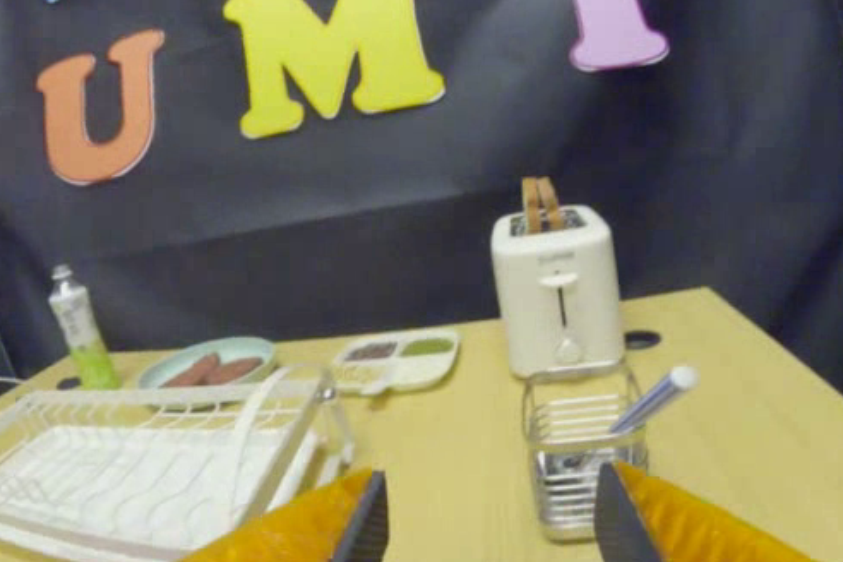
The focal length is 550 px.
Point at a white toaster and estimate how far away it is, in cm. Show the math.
Pixel: (554, 266)
Edge pixels: (499, 298), (618, 281)
Apparent span = √((618 - 499)² + (298 - 281)²) = 120 px
Actual span ≈ 11.6 cm
Depth = focal length · actual span / apparent span = 550 · 11.6 / 120 = 53.2 cm
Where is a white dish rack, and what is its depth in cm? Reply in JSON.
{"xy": [105, 477], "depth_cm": 37.6}
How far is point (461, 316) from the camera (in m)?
0.876
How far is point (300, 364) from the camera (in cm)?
66.9
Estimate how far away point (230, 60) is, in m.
0.787
